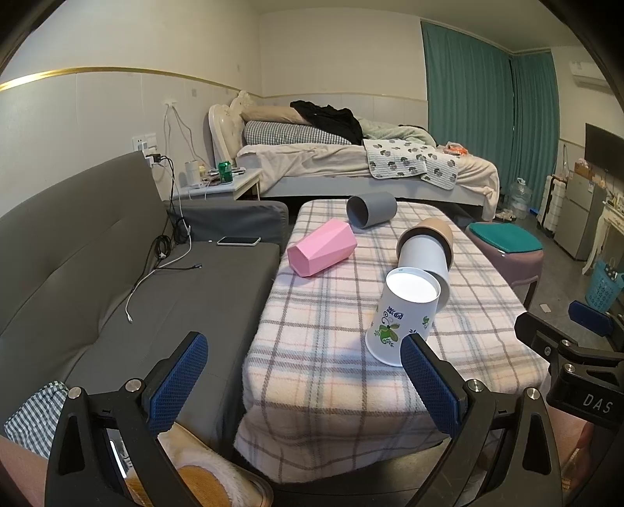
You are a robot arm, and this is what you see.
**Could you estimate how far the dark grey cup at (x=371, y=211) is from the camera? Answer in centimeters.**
about 46.1 centimeters

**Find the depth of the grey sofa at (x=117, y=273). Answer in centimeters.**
about 61.1 centimeters

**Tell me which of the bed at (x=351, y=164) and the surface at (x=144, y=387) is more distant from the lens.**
the bed at (x=351, y=164)

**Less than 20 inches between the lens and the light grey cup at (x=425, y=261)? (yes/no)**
yes

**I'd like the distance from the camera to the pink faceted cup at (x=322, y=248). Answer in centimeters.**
about 33.8 centimeters

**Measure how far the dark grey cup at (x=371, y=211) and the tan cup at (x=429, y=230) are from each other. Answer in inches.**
about 6.9 inches

